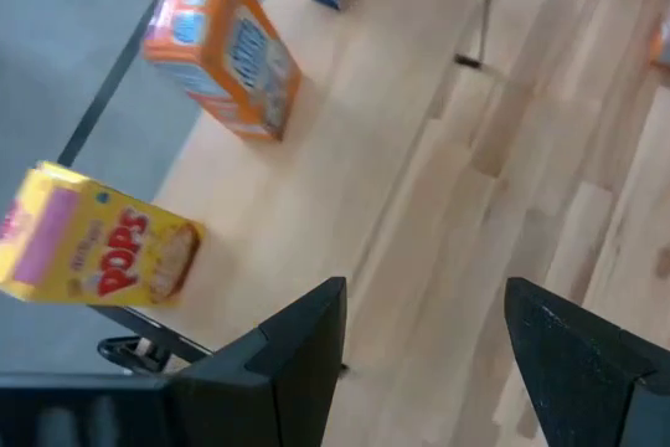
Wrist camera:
[request] which direction does the yellow cereal box at column 96, row 248 need to be dragged to reach the orange cereal box at column 214, row 45, right or left?
[reply] right
[request] With respect to the yellow cereal box at column 96, row 248, does the orange cereal box at column 214, row 45 appear down or up in the frame?
[reply] up
[request] Would the fingertips stop short of being level with the orange cereal box at column 214, row 45 if the gripper moved 10 inches the way it points?
[reply] no
[request] After the gripper moves 8 inches in its pointing direction, are the fingertips short of the point level with the yellow cereal box at column 96, row 248?
[reply] no
